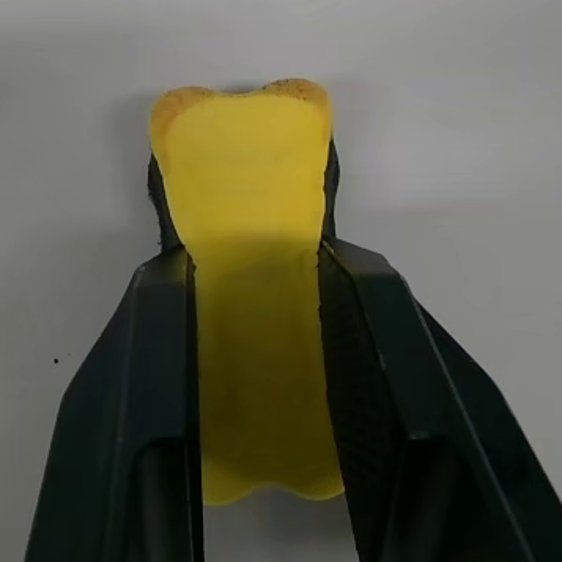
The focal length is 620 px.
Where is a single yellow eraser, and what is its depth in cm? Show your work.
Pixel: (249, 290)
Endpoints: (239, 91), (258, 487)
Apparent size = √((258 - 239)² + (487 - 91)²) = 396 px
Actual size ≈ 6.0 cm
Distance = focal length × actual size / apparent size = 620 × 6.0 / 396 = 9.4 cm
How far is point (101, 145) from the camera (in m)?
0.115
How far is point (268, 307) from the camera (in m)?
0.093
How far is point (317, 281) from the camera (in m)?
0.094
